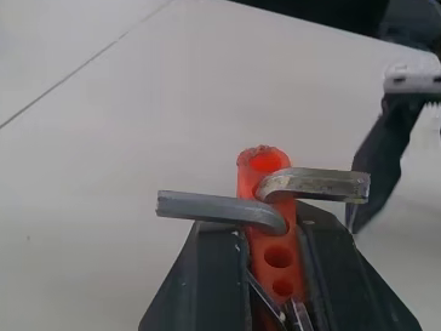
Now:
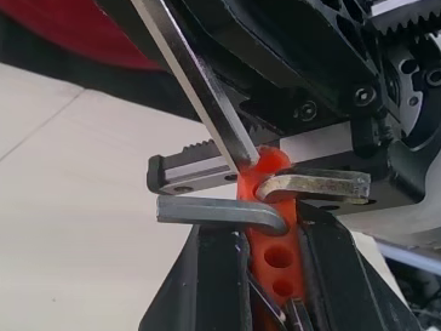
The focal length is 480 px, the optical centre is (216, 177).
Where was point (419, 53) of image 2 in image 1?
moved
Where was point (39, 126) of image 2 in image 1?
[143, 20]
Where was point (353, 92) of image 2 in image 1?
moved
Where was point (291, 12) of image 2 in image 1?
moved
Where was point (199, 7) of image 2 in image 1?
moved
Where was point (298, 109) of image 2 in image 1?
moved
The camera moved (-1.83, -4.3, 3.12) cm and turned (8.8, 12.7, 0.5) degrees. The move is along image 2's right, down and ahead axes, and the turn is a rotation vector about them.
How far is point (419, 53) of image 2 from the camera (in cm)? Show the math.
Match in image 1: it moved, so can't triangulate
Depth ≈ 12.0 cm
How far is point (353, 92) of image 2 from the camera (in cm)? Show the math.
Match in image 1: it moved, so can't triangulate
Depth ≈ 9.9 cm
